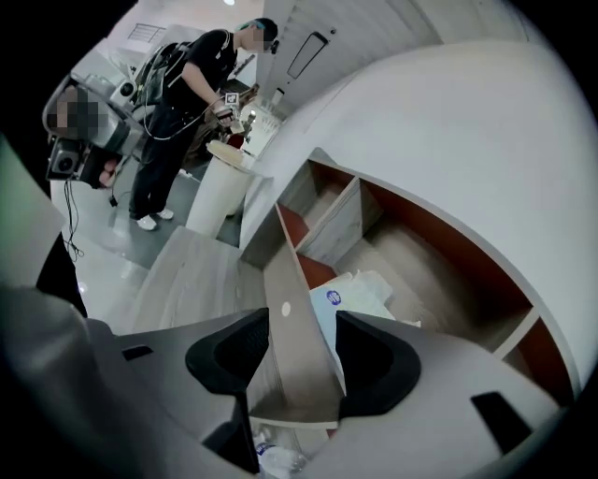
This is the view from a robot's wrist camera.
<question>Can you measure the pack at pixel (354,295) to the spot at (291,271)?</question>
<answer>Just about 356 mm.</answer>
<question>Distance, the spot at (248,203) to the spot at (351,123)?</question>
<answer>1514 mm</answer>
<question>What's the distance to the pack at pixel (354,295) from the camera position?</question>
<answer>Close to 183 mm.</answer>
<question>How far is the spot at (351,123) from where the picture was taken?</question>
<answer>I'd say 626 mm.</answer>
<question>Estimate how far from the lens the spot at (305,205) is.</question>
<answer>Roughly 591 mm.</answer>
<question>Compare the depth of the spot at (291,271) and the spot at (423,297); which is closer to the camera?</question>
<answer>That would be the spot at (423,297).</answer>
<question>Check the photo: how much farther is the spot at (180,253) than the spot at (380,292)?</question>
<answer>Around 229 mm deeper.</answer>
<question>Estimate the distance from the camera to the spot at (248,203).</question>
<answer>I'd say 1777 mm.</answer>
